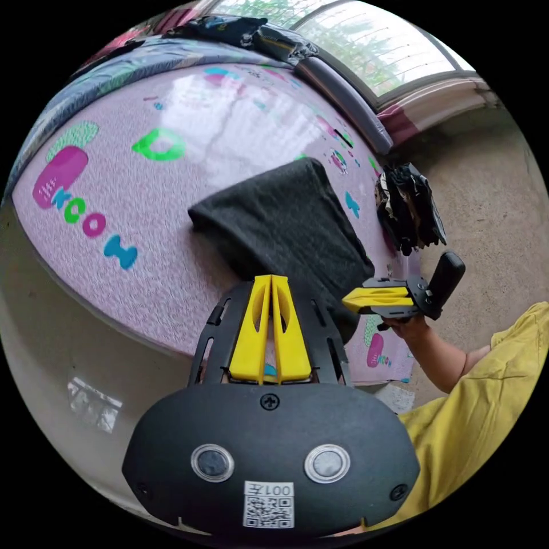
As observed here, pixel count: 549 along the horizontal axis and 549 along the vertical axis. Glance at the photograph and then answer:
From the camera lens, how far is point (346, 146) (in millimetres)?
589

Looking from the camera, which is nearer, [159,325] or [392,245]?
[159,325]

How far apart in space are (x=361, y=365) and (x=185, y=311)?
1.641ft

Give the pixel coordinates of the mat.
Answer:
(114,229)

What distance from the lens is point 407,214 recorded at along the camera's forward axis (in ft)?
1.693

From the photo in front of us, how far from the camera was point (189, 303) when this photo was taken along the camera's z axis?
188 mm

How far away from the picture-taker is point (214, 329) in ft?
0.259

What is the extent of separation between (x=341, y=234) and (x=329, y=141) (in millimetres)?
494

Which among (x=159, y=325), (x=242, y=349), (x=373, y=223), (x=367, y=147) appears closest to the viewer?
(x=242, y=349)

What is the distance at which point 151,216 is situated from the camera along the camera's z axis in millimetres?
168

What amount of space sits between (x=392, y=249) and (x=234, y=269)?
0.805 meters

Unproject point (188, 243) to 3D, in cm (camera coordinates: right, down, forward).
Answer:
(-11.9, -4.9, 19.5)

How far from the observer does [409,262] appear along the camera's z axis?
31.12 inches

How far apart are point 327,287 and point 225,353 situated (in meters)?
0.239

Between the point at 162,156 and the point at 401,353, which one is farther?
the point at 401,353

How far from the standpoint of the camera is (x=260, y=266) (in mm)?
212

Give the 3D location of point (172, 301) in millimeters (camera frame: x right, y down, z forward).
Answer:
(-131, 26, 177)

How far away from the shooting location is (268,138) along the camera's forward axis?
0.306 m
